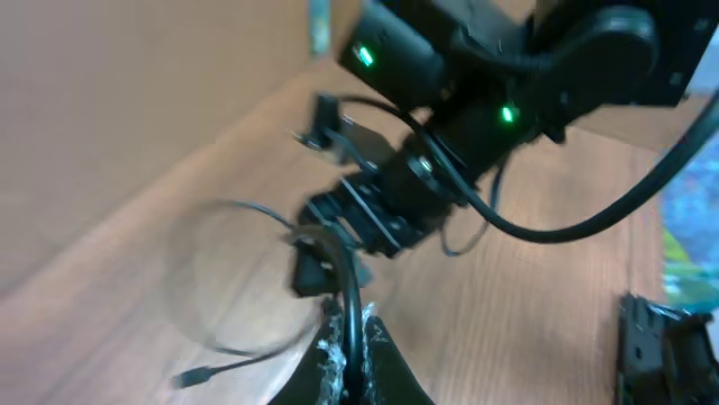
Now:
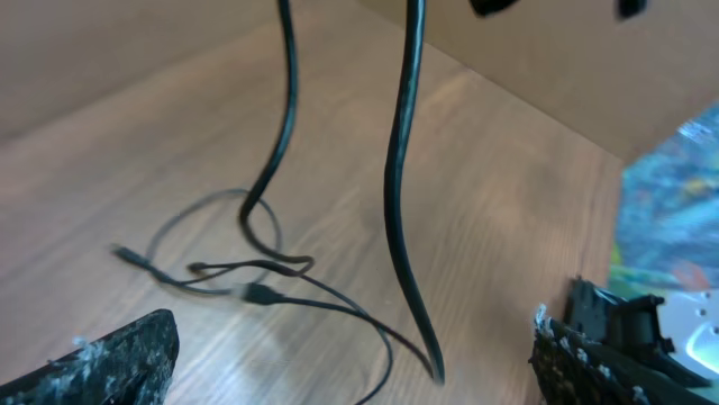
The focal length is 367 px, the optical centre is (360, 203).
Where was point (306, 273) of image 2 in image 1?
hidden
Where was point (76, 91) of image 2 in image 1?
[104, 200]
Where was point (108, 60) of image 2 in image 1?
[127, 167]
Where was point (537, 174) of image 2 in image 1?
[560, 188]
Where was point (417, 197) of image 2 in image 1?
[434, 237]
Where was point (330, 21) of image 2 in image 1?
[326, 81]
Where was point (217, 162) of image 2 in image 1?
[233, 241]
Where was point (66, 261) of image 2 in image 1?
[105, 364]
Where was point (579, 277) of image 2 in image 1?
[627, 293]
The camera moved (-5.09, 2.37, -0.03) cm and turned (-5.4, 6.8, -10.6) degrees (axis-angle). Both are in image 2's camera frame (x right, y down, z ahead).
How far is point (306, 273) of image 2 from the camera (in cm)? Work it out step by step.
Same point in image 1: hidden, so can't triangulate
Depth by eye ≈ 46.8 cm
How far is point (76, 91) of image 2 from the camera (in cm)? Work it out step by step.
Same point in image 1: (104, 200)
Lens distortion: small
Corrected for the turn = (104, 200) rotated by (5.4, -6.8, 10.6) degrees = (39, 107)
Parallax in x = 39 - 76 = -37 px
Pixels from centre = 39 - 360 = -321 px
Depth = (focal length × move right - pixels from centre × move ahead) / parallax = (367 × (-5.09) - (-321) × (-0.03)) / (-37) = (-1868.03 - 9.63) / (-37) = -1877.66 / (-37) = 50.7 cm
